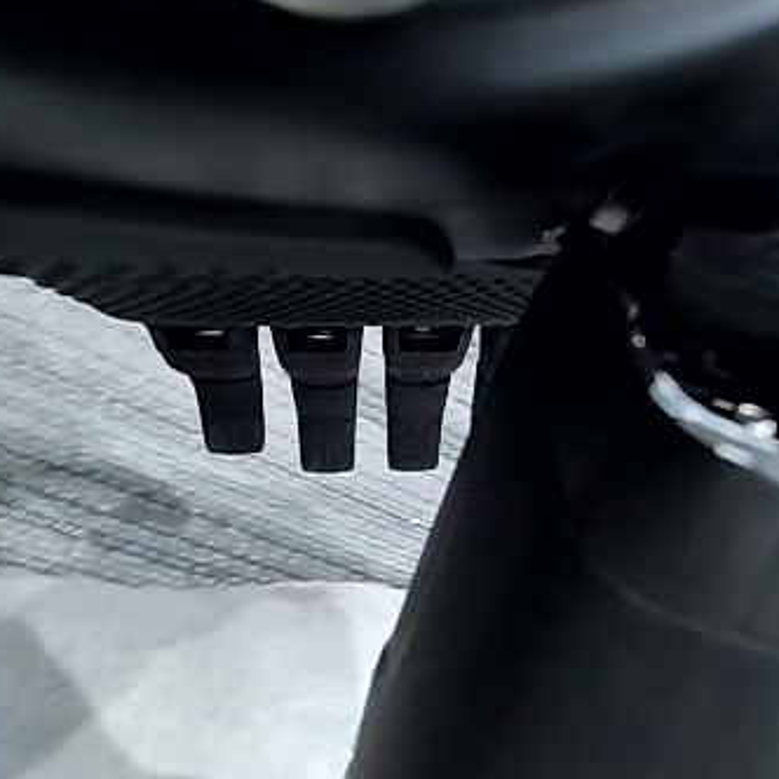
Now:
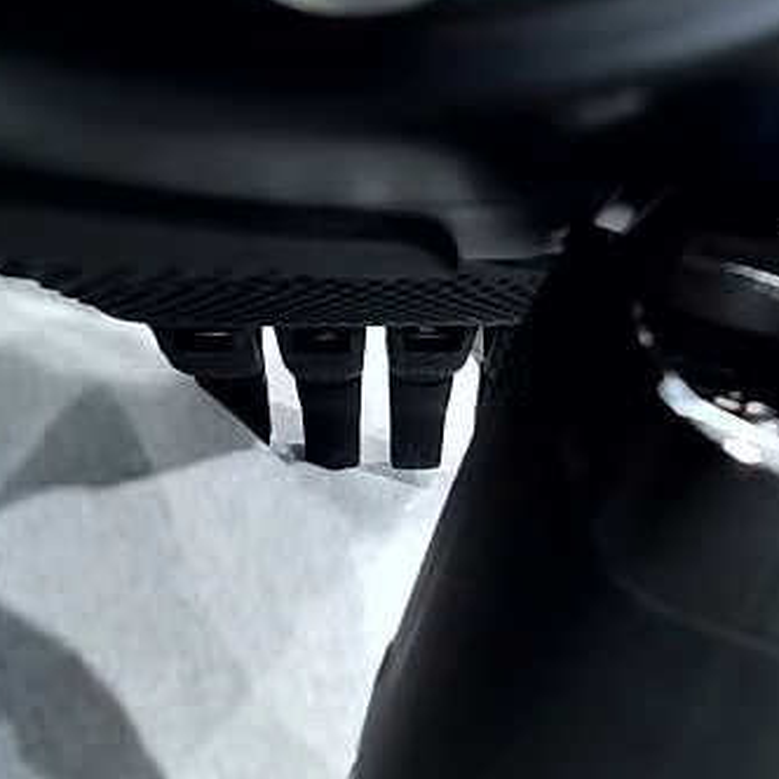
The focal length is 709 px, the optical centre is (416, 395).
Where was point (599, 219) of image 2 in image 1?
on the gripper
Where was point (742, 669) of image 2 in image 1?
on the gripper
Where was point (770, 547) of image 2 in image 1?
on the gripper
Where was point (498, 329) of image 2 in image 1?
on the gripper
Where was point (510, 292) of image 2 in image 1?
on the gripper
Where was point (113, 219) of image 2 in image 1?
on the gripper
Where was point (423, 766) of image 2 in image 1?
on the gripper
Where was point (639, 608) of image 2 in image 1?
on the gripper
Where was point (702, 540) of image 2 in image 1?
on the gripper
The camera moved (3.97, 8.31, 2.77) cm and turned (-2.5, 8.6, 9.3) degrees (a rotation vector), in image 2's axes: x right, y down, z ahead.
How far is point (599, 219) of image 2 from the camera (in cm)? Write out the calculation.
Match in image 1: it moves with the camera, so can't triangulate
Depth by eye ≈ 6.7 cm
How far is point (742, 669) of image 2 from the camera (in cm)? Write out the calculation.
Match in image 1: it moves with the camera, so can't triangulate
Depth by eye ≈ 6.6 cm
